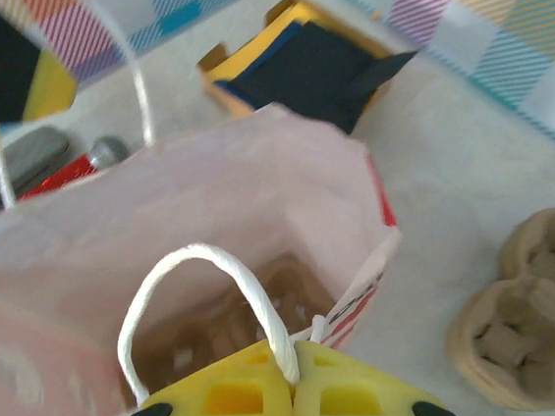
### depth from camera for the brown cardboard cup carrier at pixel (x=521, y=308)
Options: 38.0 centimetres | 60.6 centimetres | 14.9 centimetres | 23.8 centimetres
38.0 centimetres

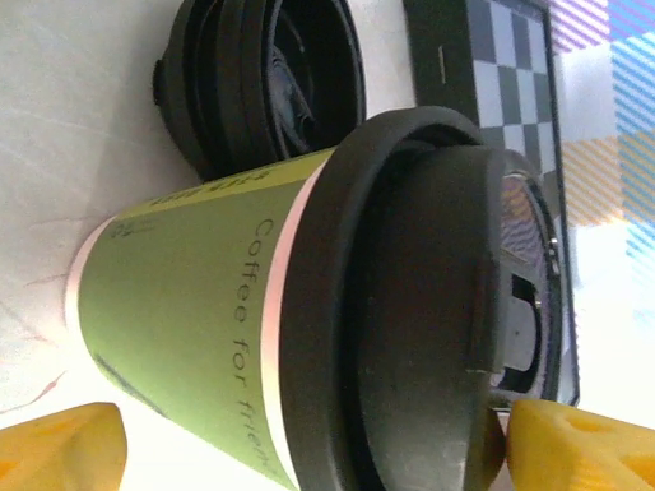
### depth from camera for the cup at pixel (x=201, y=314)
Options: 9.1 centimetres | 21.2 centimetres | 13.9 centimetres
9.1 centimetres

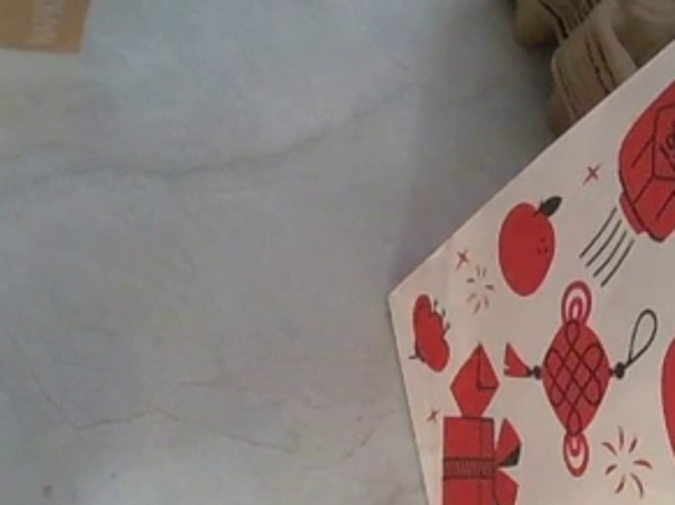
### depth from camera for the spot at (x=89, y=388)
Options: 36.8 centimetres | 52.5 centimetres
36.8 centimetres

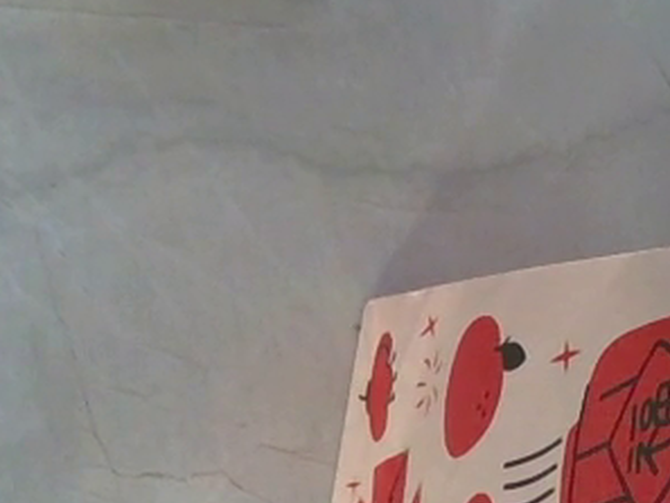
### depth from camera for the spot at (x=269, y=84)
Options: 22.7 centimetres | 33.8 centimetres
33.8 centimetres

